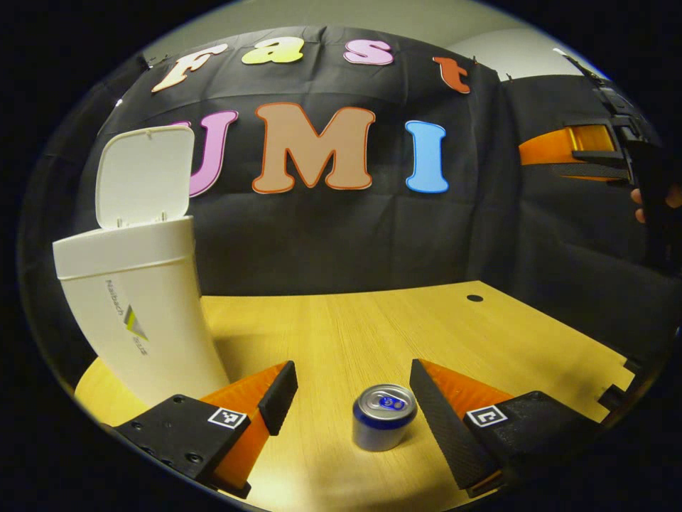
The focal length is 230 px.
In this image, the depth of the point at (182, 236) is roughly 18.8 centimeters.
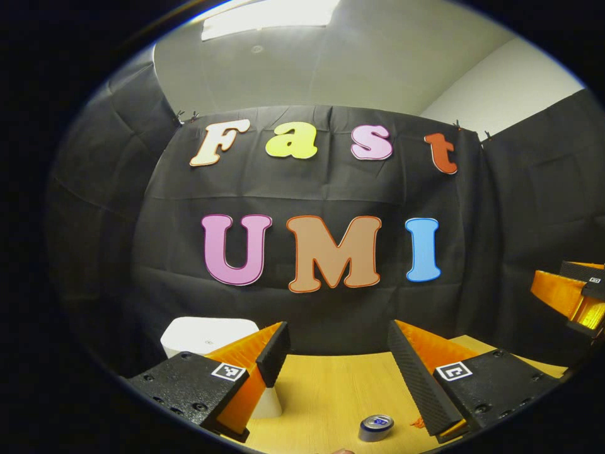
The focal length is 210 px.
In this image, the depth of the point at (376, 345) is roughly 61.5 centimeters.
